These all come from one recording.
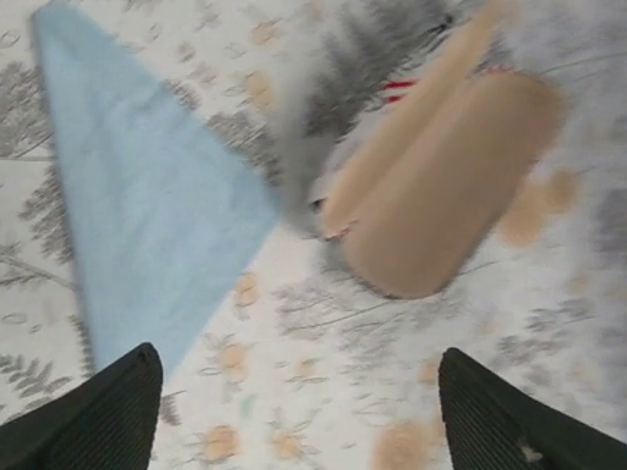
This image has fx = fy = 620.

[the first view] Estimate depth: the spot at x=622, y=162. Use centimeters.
45.2
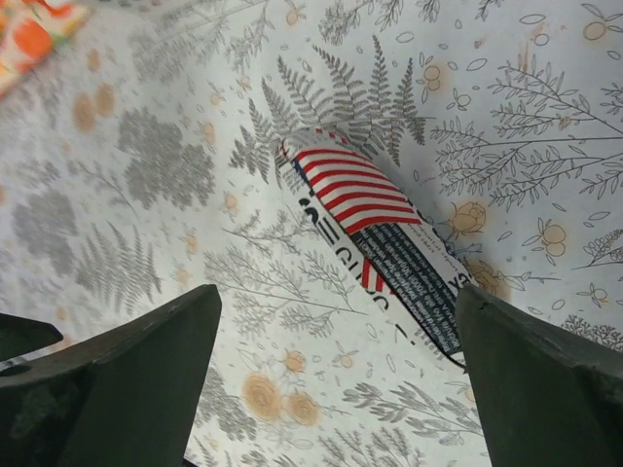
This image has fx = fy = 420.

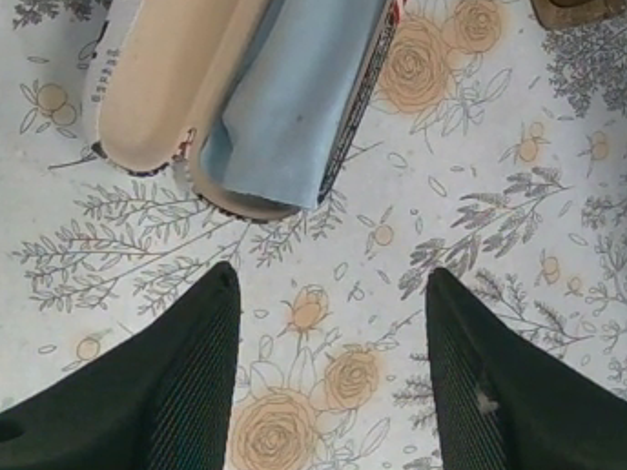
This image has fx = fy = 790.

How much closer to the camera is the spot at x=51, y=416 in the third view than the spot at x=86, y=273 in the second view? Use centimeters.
39.7
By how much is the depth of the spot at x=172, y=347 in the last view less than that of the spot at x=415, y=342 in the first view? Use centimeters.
25.5
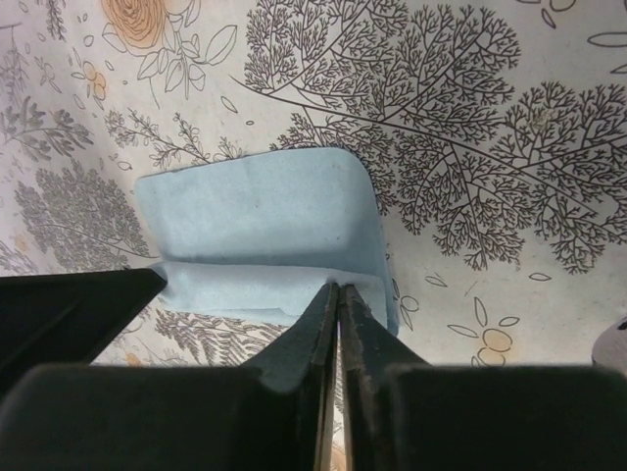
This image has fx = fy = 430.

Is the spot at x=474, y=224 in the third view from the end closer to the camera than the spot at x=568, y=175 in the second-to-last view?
Yes.
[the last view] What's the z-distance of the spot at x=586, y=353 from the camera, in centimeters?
12.0
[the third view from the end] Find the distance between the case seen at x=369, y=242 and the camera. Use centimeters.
20.4
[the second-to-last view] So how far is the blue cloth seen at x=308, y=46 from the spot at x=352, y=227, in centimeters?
8.8
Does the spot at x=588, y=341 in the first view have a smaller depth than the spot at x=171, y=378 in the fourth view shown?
No.
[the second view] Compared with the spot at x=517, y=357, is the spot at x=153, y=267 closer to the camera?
No.
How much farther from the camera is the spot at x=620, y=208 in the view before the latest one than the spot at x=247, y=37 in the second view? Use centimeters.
10.6
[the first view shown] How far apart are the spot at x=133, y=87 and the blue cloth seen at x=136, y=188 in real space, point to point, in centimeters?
4.4
